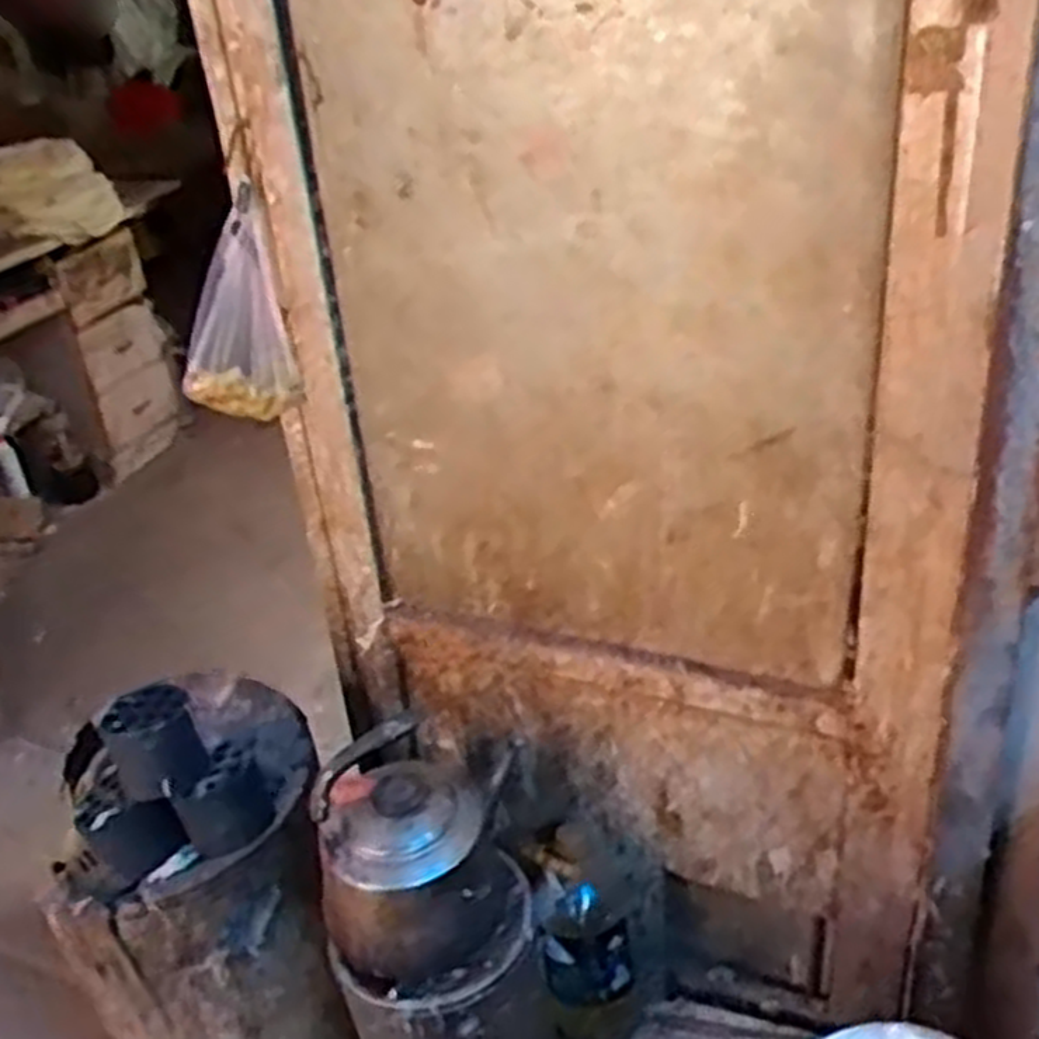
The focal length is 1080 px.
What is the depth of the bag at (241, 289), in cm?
121.8
